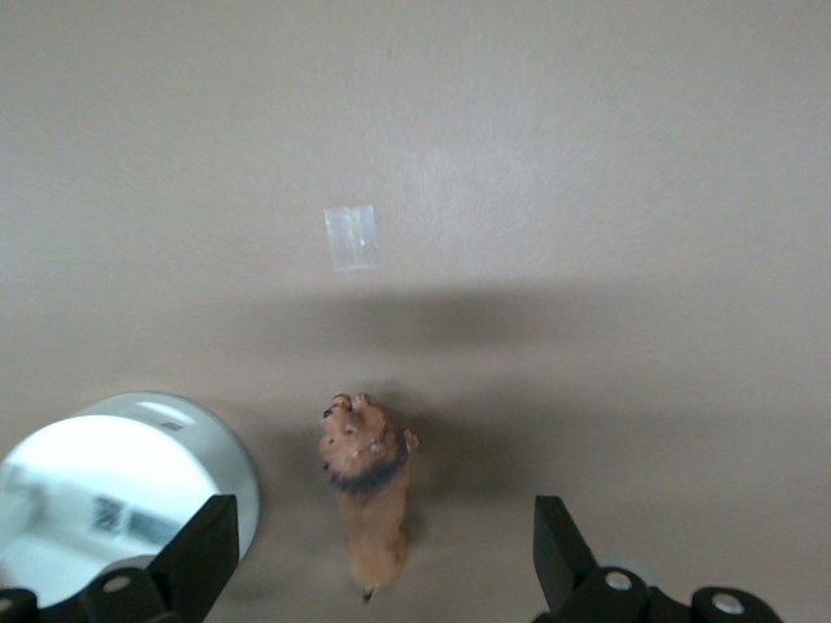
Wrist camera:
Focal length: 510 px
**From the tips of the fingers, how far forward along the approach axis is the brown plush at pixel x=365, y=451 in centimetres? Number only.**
2.3

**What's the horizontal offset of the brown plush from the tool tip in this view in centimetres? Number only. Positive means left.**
1.0

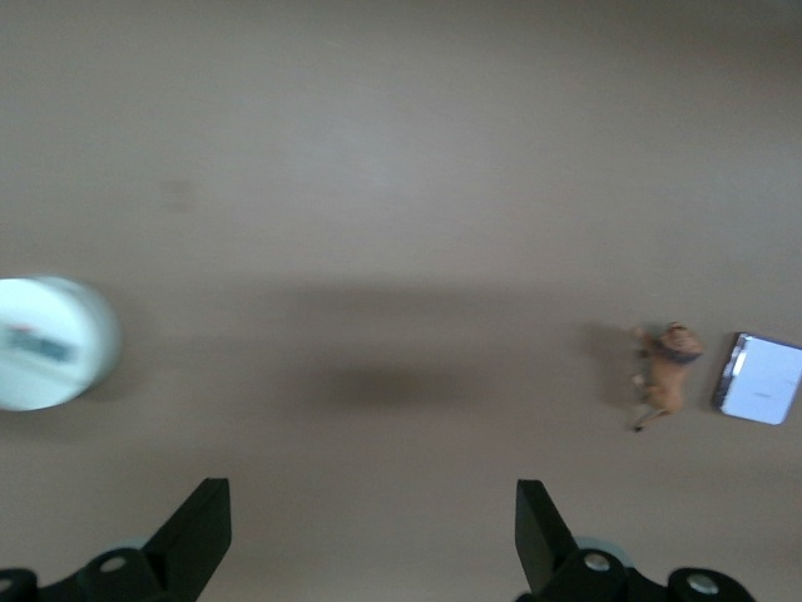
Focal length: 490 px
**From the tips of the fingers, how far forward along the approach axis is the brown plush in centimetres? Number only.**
27.3

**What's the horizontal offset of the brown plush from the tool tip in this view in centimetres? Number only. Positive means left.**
-24.9

